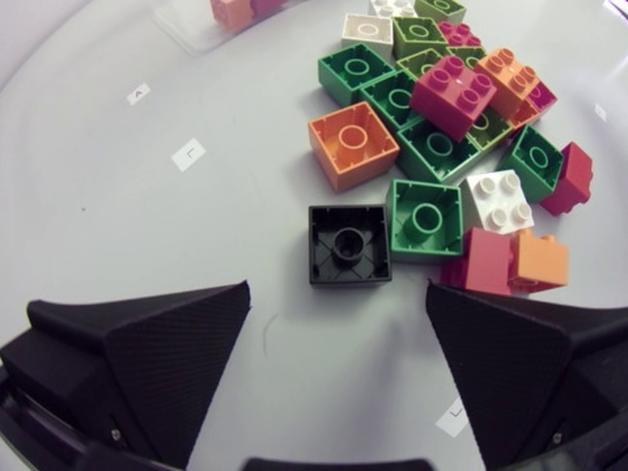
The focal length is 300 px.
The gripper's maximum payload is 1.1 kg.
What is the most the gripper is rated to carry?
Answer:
The gripper is rated to carry at most 1.1 kg.
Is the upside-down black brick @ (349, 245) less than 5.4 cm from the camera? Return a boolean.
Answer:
False
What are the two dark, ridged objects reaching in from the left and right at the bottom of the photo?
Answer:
The gripper's fingers
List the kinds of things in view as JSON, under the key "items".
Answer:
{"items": ["toy building bricks", "gripper fingers", "clear plastic container", "small white labels", "pale work surface"]}
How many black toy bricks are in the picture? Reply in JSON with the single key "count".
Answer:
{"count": 1}
